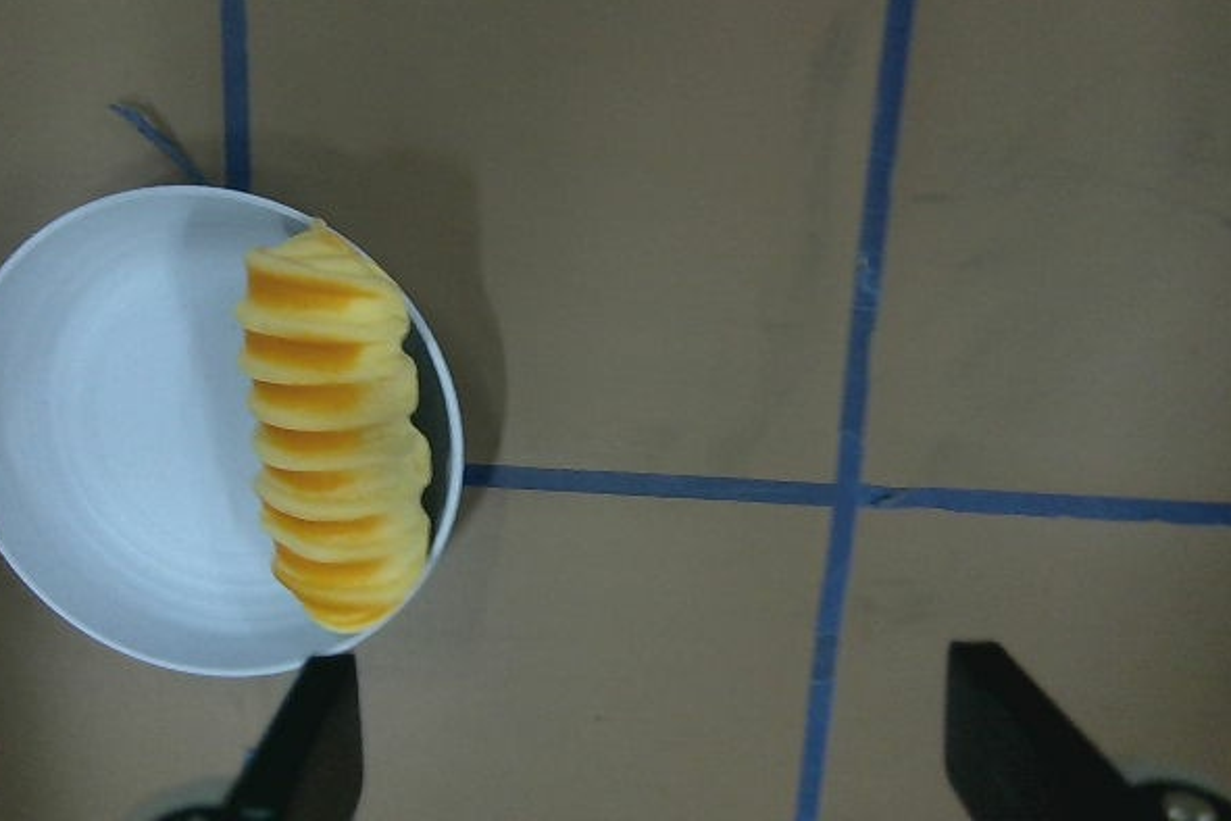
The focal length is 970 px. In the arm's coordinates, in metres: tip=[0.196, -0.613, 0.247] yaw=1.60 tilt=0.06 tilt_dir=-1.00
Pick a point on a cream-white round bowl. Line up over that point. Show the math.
Cream-white round bowl: at (109, 465)
Spot straight below the gripper: (635, 380)
Gap right in the picture ≈ -0.224 m
Gap up in the picture ≈ -0.034 m
Picture right, in the arm's axes = (cos(yaw), sin(yaw)) = (cos(1.60), sin(1.60)) = (-0.029, 1.000)
Picture up, in the arm's axes = (-sin(yaw), cos(yaw)) = (-1.000, -0.029)
Move = gap right × picture right + gap up × picture up = -0.224 × (-0.029, 1.000) + (-0.034) × (-1.000, -0.029) = (0.040, -0.223) m
Target = tip + move = (0.196, -0.613) + (0.040, -0.223) = (0.236, -0.836) m
Distance to move = √(0.040² + (-0.223)²) = 0.227 m
Already lined up (within 0.02 m)? 0.227 ≥ 0.02, so no
